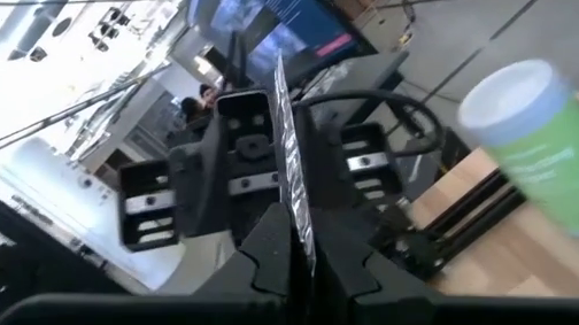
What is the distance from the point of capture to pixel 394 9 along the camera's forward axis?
475.5 cm

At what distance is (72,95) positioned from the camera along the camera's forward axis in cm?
400.9

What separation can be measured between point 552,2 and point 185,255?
407.3 cm

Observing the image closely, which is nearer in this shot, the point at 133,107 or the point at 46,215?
the point at 46,215

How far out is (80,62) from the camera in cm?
406.6

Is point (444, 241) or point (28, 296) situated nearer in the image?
point (444, 241)

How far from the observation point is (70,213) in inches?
140.15

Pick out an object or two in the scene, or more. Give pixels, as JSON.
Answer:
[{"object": "silvery packet", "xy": [293, 177]}]

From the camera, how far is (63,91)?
387.1 cm

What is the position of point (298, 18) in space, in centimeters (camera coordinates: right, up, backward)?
(1.8, 32.6, -84.4)

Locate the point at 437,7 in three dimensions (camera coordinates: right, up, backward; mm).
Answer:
(1544, 1633, -4009)

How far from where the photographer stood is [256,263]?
0.069 metres

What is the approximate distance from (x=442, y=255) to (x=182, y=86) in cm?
436.7

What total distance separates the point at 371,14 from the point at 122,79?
11.170ft

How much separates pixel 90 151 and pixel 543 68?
15.003 ft

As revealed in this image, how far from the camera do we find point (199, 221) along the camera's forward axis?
205mm

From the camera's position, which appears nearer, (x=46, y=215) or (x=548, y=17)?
(x=548, y=17)

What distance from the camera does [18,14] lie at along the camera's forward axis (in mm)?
2874
